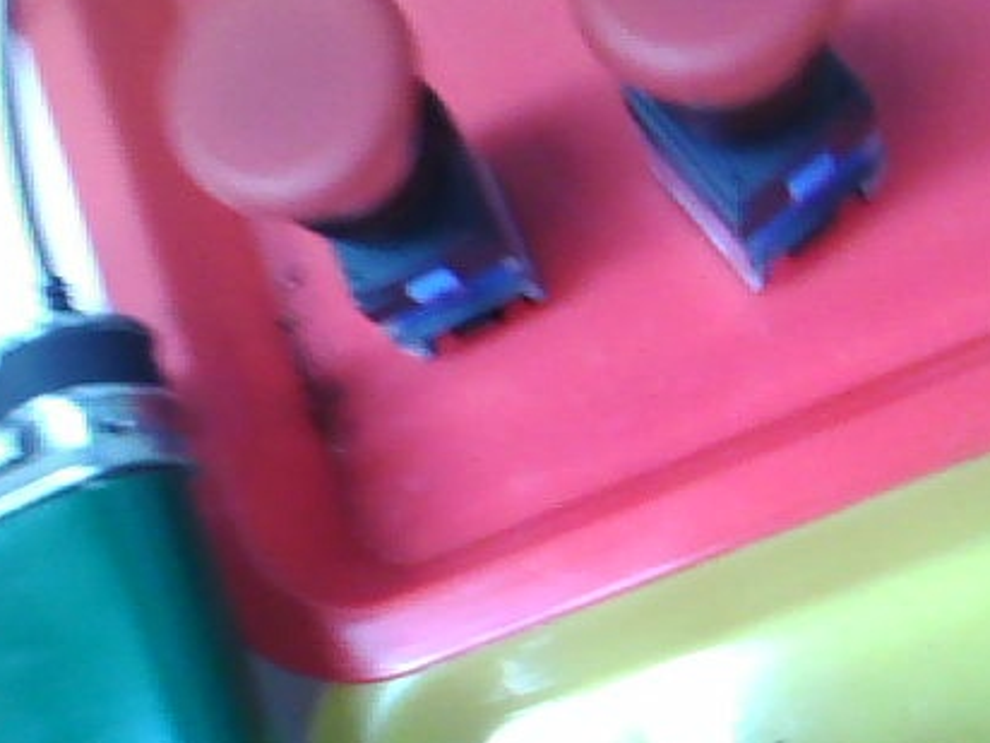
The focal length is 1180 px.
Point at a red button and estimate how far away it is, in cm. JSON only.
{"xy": [294, 85], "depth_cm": 17.1}
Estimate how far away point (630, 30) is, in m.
0.159
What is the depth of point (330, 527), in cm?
24.0
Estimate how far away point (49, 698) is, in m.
0.182
